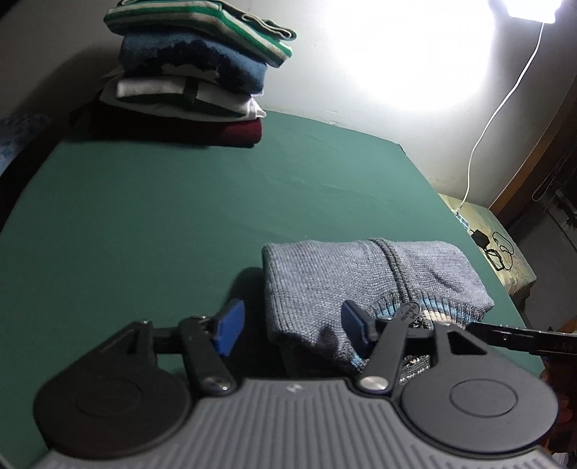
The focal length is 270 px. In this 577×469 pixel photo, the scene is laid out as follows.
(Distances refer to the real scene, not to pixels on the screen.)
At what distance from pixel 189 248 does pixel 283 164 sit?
228 mm

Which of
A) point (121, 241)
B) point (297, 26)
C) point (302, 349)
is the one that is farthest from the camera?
point (297, 26)

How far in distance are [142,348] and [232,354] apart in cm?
13.3

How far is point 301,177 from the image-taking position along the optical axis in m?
0.406

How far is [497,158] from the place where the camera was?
94.3cm

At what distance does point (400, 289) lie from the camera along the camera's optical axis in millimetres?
209

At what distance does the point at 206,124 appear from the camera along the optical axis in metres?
0.357

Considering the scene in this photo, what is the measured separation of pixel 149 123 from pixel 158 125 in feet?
0.052

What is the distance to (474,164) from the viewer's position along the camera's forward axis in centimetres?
93.3

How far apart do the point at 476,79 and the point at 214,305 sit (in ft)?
3.177

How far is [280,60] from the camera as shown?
312 mm

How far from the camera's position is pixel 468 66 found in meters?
0.573

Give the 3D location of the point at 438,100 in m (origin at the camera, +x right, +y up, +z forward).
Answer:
(0.437, 0.432, 0.663)

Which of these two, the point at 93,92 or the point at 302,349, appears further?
the point at 93,92

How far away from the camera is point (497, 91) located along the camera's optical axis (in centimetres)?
65.7

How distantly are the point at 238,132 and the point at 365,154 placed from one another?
311 millimetres

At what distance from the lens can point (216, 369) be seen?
0.064m

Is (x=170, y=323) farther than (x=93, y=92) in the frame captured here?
No

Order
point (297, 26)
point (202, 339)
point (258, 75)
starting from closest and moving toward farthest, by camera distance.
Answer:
point (202, 339) < point (258, 75) < point (297, 26)

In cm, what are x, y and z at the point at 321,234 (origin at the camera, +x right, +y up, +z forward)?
(3.0, 0.8, 32.9)

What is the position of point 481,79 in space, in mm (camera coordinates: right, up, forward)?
(617, 538, 612)

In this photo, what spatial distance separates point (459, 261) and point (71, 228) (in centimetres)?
42.5

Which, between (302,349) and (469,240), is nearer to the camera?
(302,349)
